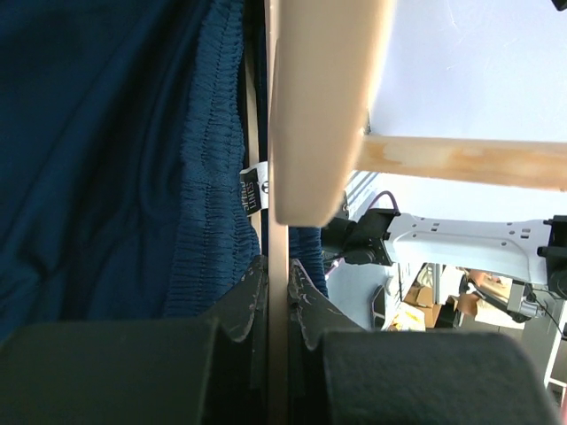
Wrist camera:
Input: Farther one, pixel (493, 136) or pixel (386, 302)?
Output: pixel (386, 302)
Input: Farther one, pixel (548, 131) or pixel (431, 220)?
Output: pixel (548, 131)
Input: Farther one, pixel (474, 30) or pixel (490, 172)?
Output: pixel (474, 30)
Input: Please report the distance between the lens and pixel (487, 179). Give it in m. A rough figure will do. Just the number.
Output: 0.20
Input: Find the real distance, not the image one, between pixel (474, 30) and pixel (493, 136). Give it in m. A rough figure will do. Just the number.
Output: 0.20
